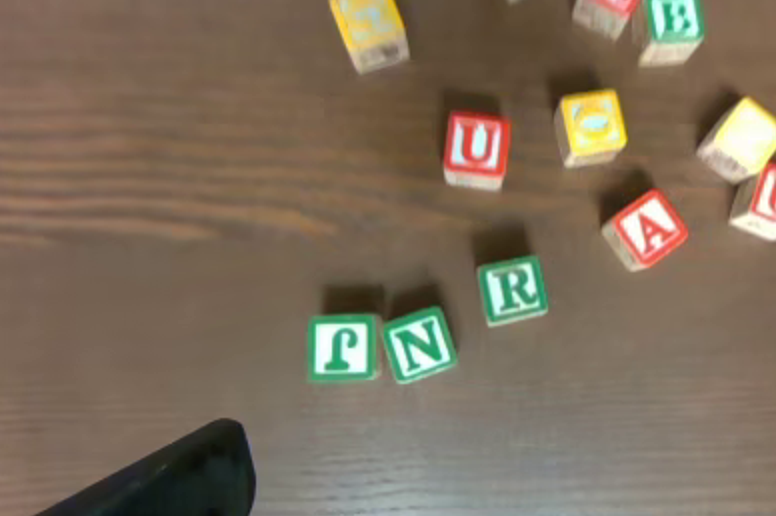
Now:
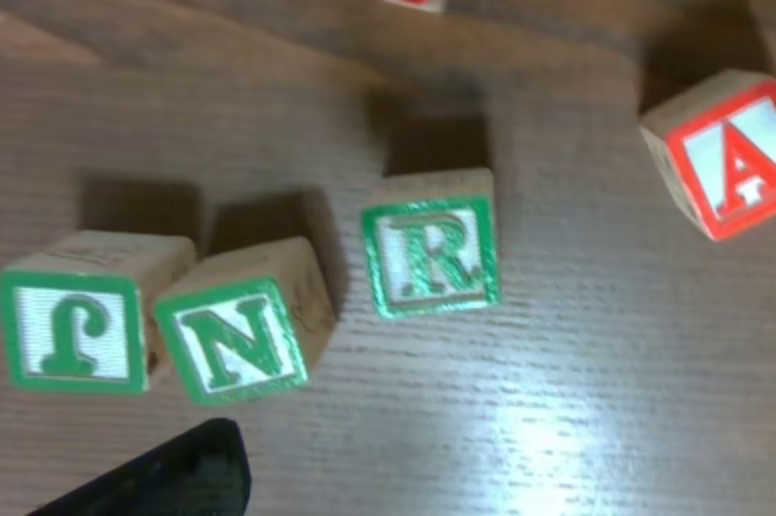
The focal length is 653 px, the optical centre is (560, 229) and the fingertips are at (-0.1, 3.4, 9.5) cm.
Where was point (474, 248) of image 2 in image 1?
[532, 284]
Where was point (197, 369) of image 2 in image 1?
[401, 362]
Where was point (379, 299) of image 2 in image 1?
[487, 315]
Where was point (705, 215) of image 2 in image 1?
[637, 256]
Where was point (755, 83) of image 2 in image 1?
[649, 193]
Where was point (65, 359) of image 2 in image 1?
[336, 363]
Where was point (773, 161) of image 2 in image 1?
[664, 226]
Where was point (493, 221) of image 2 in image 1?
[539, 268]
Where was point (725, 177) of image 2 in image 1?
[643, 236]
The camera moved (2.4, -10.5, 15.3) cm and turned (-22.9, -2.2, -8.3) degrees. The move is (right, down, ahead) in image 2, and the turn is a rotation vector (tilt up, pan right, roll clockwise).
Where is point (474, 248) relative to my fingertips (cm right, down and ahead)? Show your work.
Same point in image 1: (532, 284)
Lens distortion: small
With the camera's turn undone = (532, 284) rotated by (22.9, 2.2, 8.3) degrees = (568, 14)
Disparity in y = 14 − 248 = -234 px
Pixels from centre = 14 − 229 = -215 px
Depth = (focal length × move down − pixels from centre × move ahead) / disparity = (653 × (-10.5) − (-215) × 15.3) / (-234) = (-6856.5 − (-3289.5)) / (-234) = -3567 / (-234) = 15.2 cm
Right of the camera = (x − centre x) × depth / focal length = (474 − 560) × 15.2 / 653 = -2.0 cm
Down from the camera = (y − centre y) × depth / focal length = (248 − 229) × 15.2 / 653 = 0.4 cm
From the fingertips = (right, down, depth) − fingertips = (-2.0, 0.4, 15.2) − (-0.1, 3.4, 9.5) = (-1.9, -3.0, 5.7) cm
Between the fingers? no
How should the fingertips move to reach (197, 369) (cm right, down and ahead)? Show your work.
Same point in image 1: (401, 362)
Lens distortion: small
With the camera's turn undone = (401, 362) rotated by (22.9, 2.2, 8.3) degrees = (428, 76)
Disparity in y = 76 − 369 = -293 px
Pixels from centre = 76 − 229 = -153 px
Depth = (focal length × move down − pixels from centre × move ahead) / disparity = (653 × (-10.5) − (-153) × 15.3) / (-293) = (-6856.5 − (-2340.9)) / (-293) = -4515.6 / (-293) = 15.4 cm
Right of the camera = (x − centre x) × depth / focal length = (197 − 560) × 15.4 / 653 = -8.6 cm
Down from the camera = (y − centre y) × depth / focal length = (369 − 229) × 15.4 / 653 = 3.3 cm
From the fingertips = (right, down, depth) − fingertips = (-8.6, 3.3, 15.4) − (-0.1, 3.4, 9.5) = (-8.5, -0.1, 5.9) cm
Between the fingers? no
